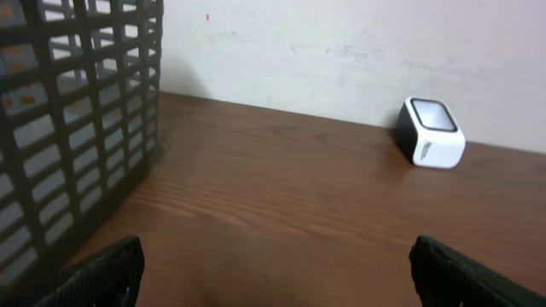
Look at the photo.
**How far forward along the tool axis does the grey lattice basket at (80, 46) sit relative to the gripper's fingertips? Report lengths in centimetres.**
14.1

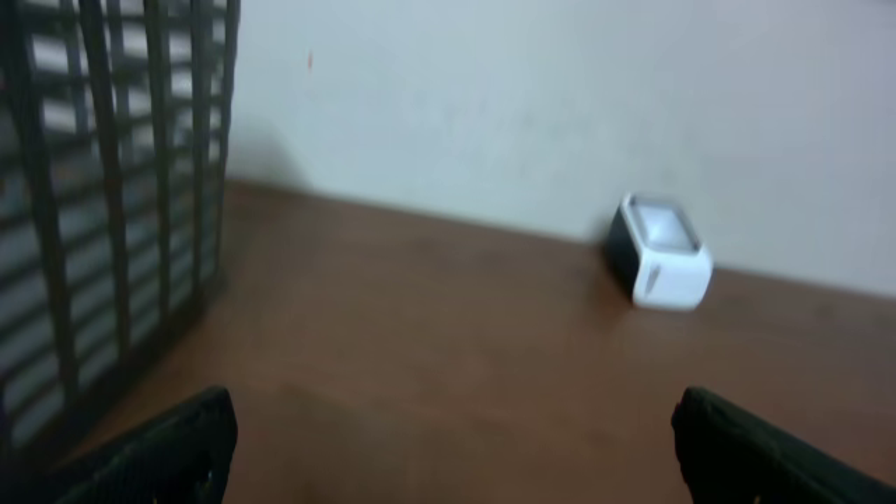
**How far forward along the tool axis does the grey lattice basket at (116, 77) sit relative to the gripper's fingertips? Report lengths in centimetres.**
15.0

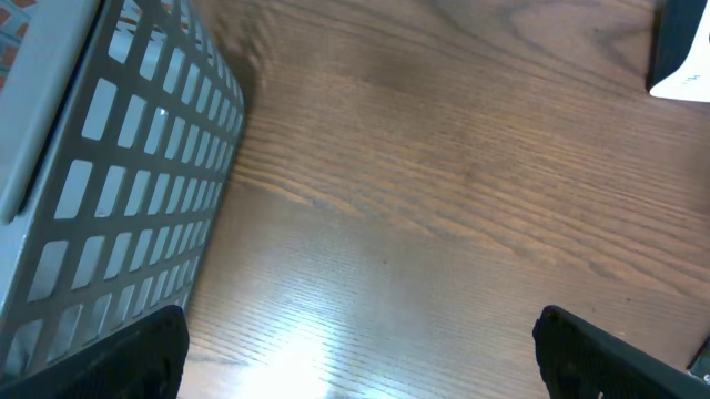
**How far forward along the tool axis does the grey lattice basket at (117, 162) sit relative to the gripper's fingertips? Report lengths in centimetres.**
9.9

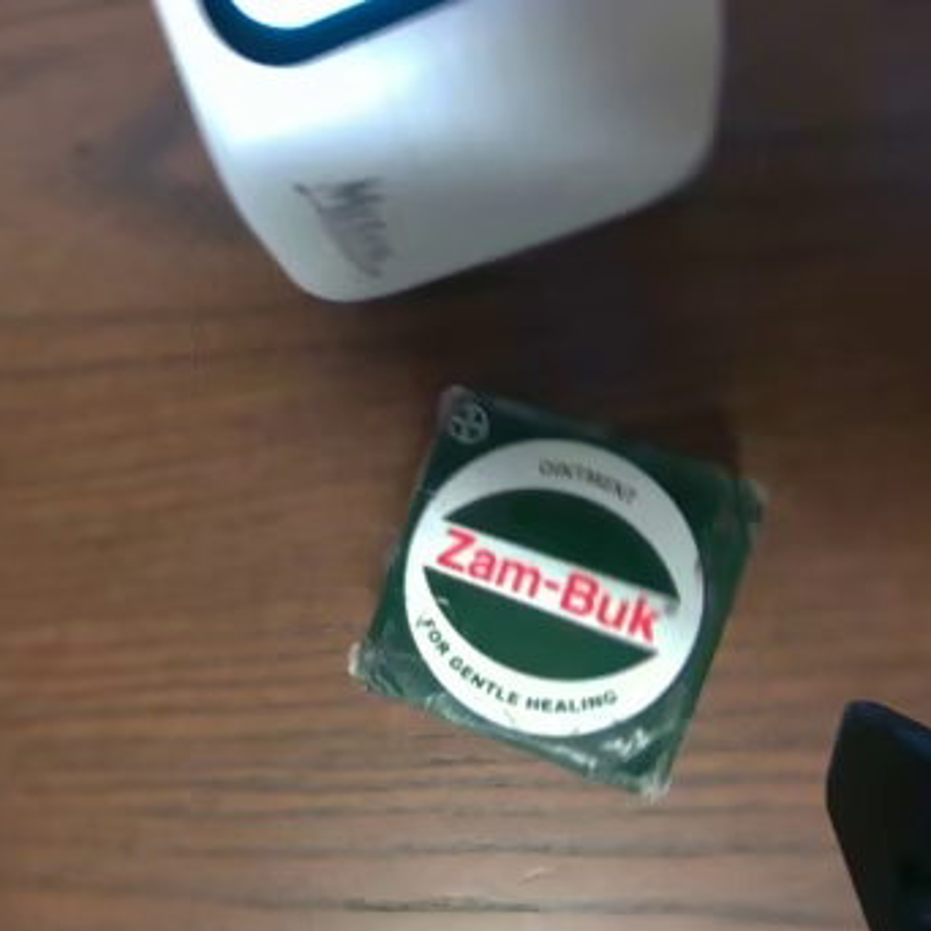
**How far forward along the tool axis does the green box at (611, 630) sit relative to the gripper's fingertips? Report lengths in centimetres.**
7.2

